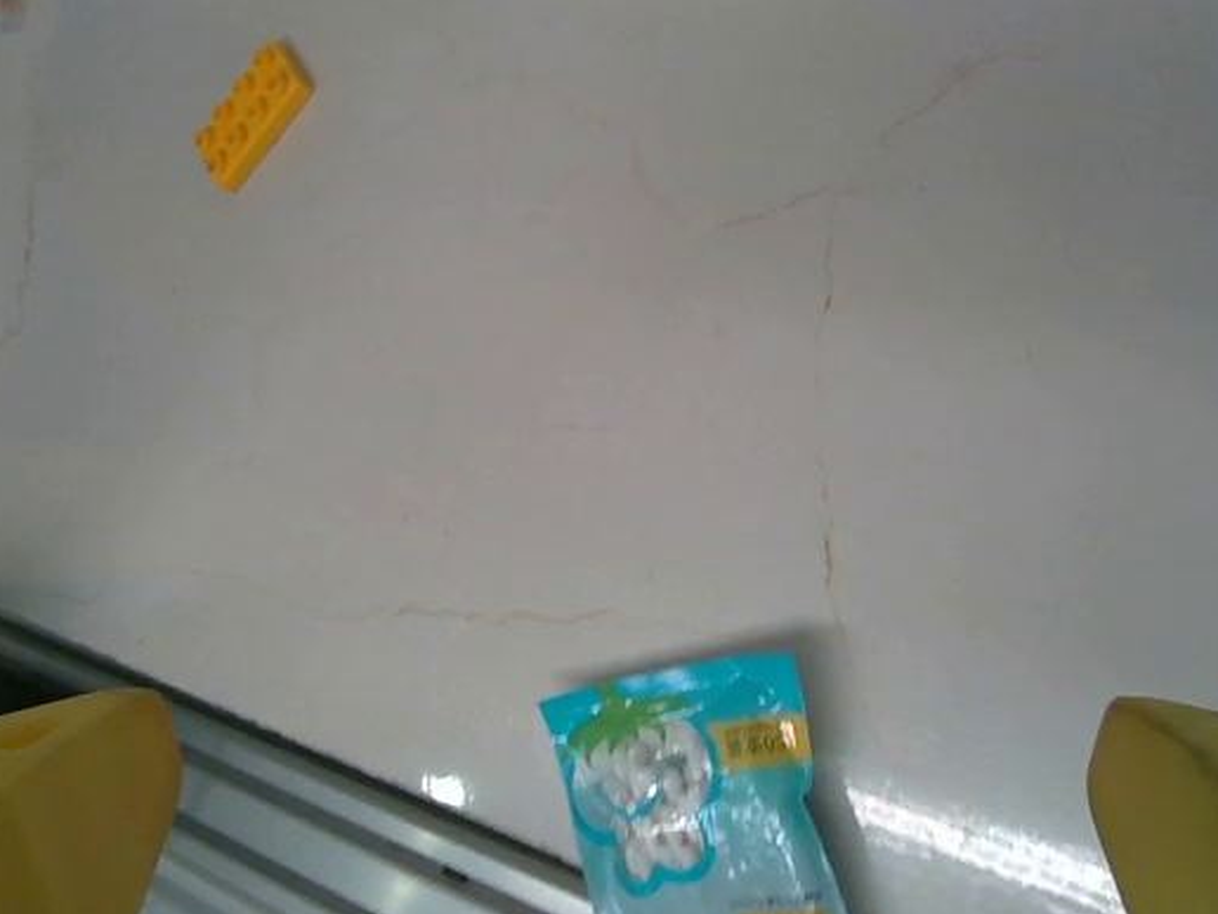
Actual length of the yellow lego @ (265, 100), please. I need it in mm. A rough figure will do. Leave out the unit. 65
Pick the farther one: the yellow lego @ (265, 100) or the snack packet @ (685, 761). yellow lego
